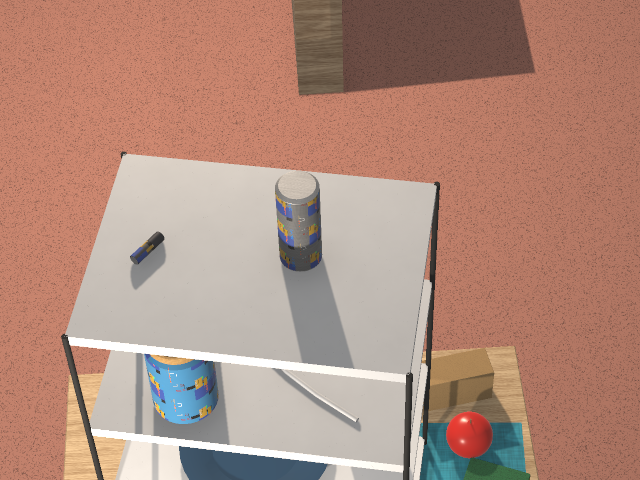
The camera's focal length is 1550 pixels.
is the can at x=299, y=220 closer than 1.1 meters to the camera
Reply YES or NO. NO
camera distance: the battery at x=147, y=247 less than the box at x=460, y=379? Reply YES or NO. YES
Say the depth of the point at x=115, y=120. Roughly 4.09 meters
